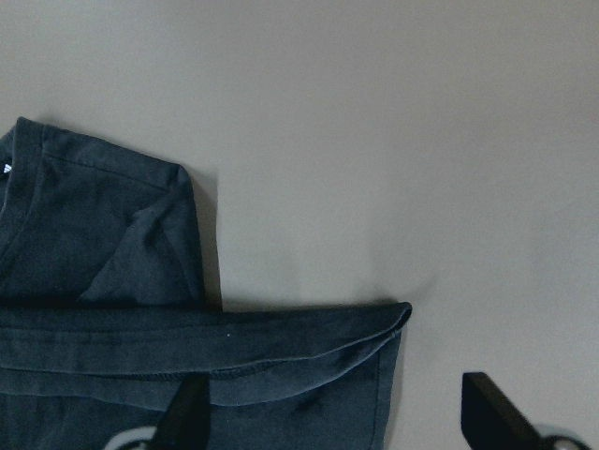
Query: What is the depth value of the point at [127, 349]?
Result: 28.8 cm.
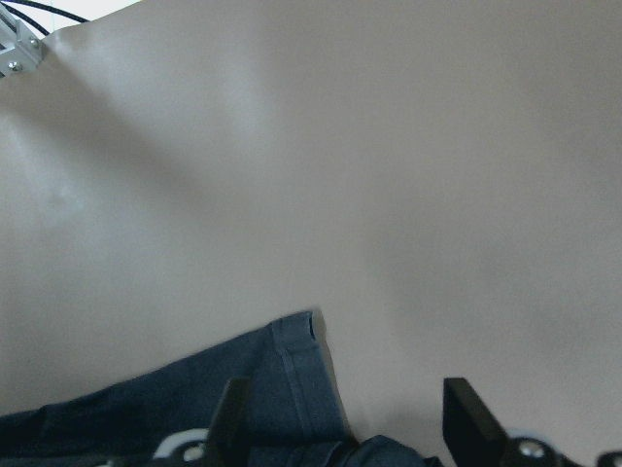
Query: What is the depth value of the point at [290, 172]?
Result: 32.8 cm.
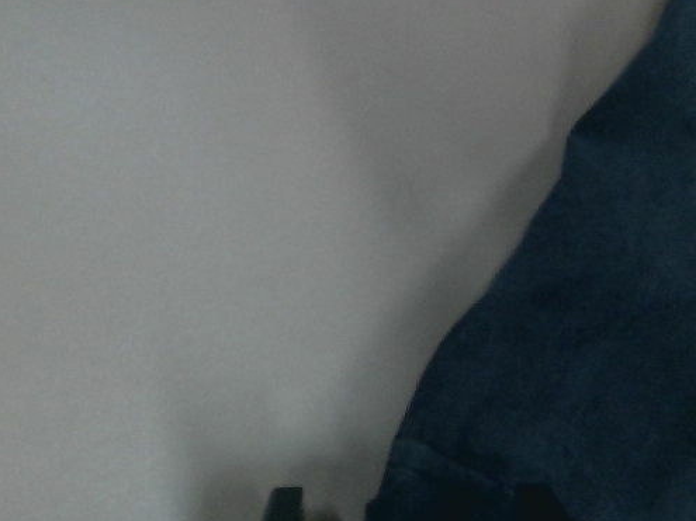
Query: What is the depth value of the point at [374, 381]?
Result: 17.2 cm.
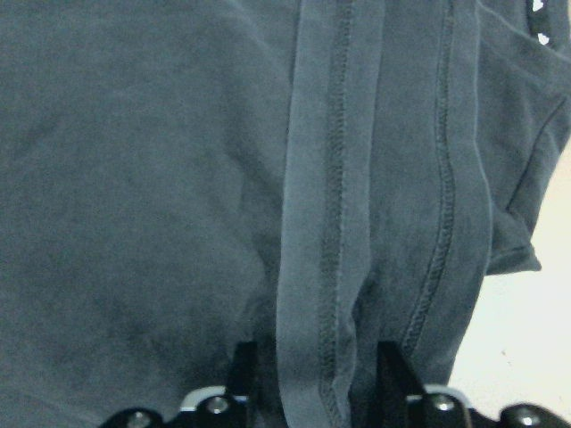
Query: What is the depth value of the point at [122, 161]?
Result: 15.4 cm.
